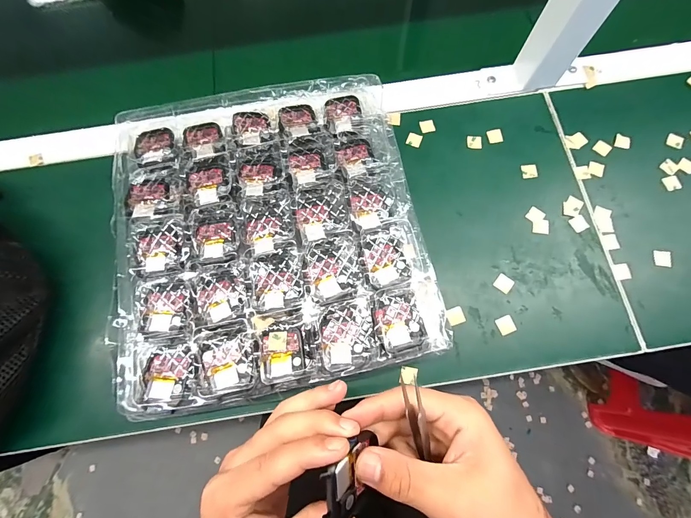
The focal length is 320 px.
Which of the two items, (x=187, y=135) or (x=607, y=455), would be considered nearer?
(x=187, y=135)

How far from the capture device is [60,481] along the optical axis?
889 millimetres

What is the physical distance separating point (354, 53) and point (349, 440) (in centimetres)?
53.0

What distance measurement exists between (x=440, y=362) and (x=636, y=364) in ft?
2.02

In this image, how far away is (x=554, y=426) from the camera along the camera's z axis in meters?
0.94

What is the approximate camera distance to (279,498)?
9.24 inches

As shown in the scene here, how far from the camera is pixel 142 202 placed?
30.2cm

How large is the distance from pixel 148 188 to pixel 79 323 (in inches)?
6.39

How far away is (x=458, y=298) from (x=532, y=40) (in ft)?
0.95

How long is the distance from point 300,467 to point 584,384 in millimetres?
1133

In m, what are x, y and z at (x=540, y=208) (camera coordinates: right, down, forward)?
(0.205, -0.053, 0.339)

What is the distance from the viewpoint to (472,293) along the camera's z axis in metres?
0.32

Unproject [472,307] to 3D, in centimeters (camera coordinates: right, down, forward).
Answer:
(12.5, 4.8, 31.6)

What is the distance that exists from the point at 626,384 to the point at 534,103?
88.5cm

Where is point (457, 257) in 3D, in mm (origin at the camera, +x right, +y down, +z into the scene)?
(115, -2, 329)

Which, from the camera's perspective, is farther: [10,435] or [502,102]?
[502,102]

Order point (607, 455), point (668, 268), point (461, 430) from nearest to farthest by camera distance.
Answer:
point (461, 430) < point (668, 268) < point (607, 455)

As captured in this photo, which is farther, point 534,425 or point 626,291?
point 534,425

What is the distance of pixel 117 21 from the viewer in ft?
2.88

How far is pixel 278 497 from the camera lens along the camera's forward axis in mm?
233

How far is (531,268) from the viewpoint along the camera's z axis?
32.4 centimetres

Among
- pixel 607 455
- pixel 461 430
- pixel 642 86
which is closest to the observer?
pixel 461 430

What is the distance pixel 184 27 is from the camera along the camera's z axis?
97.5 centimetres
